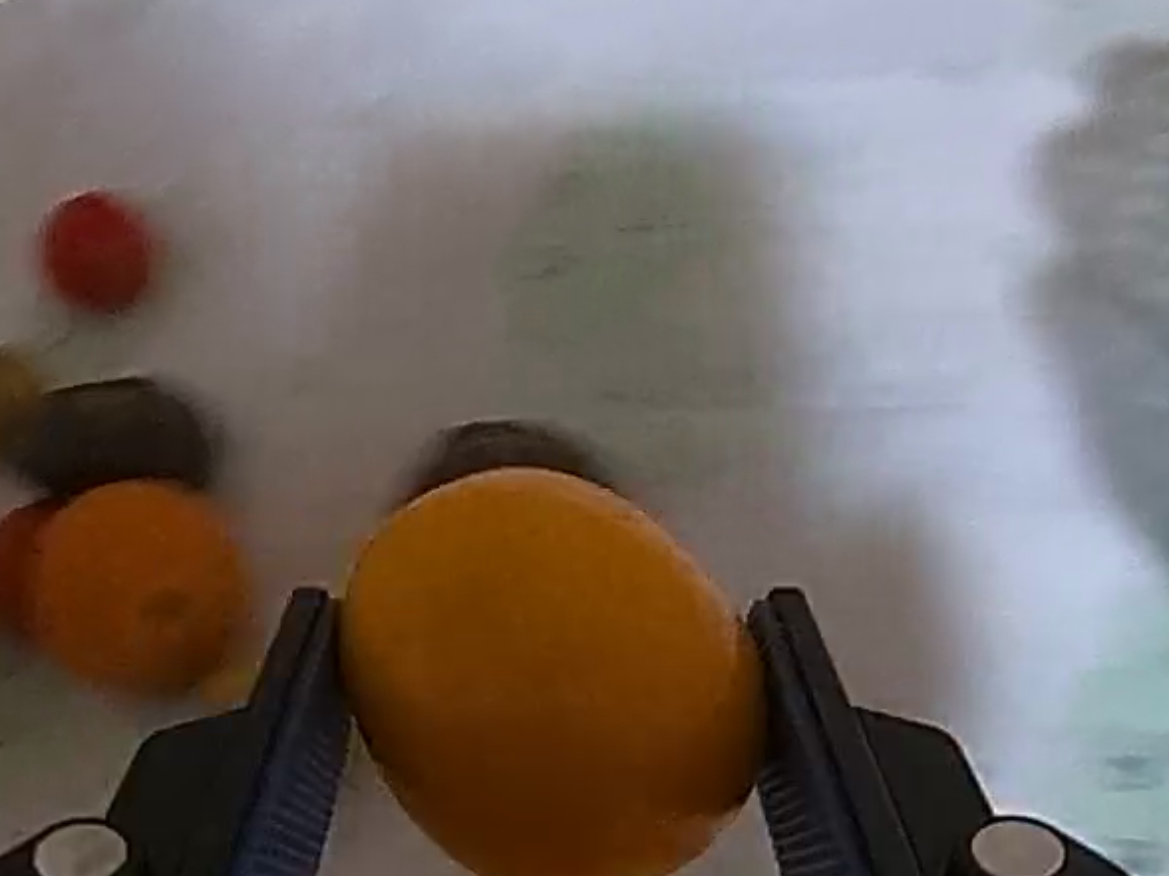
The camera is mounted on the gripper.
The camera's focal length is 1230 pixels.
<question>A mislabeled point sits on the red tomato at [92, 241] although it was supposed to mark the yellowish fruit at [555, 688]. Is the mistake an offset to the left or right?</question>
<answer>left</answer>
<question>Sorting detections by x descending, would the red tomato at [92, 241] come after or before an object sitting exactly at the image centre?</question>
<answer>after</answer>
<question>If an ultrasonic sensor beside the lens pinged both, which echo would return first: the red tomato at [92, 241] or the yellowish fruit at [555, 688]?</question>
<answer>the yellowish fruit</answer>
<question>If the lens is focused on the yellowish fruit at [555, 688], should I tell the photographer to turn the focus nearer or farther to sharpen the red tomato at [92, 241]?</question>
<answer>farther</answer>
